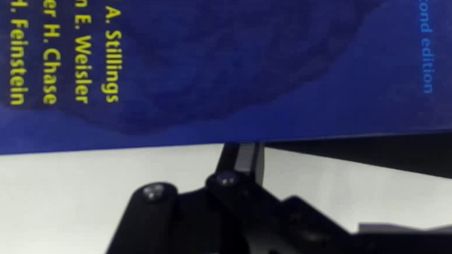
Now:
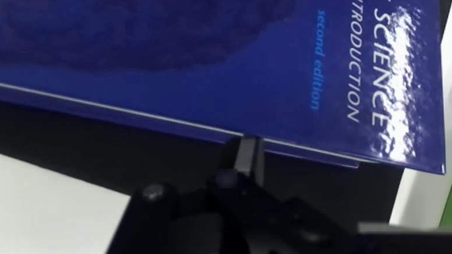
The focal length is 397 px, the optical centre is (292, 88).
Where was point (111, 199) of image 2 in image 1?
[275, 154]
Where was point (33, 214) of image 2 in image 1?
hidden
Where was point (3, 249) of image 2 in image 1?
hidden
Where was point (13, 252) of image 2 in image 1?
hidden
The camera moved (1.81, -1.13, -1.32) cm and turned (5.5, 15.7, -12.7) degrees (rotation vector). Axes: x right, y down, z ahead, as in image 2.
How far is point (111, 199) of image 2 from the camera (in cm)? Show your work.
Match in image 1: (275, 154)
Lens distortion: small
Without the rotation = (275, 154) rotated by (-5.5, -15.7, 12.7) degrees = (141, 180)
Parallax in x = 141 - 111 = 30 px
Pixels from centre = 141 - 292 = -151 px
Depth = (focal length · move right - pixels from centre · move ahead) / parallax = (397 · 1.81 - (-151) · (-1.32)) / 30 = (718.57 - 199.32) / 30 = 519.25 / 30 = 17.3 cm
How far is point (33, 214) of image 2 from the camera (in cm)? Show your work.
Match in image 1: hidden, so can't triangulate
Estimated depth ≈ 16.0 cm
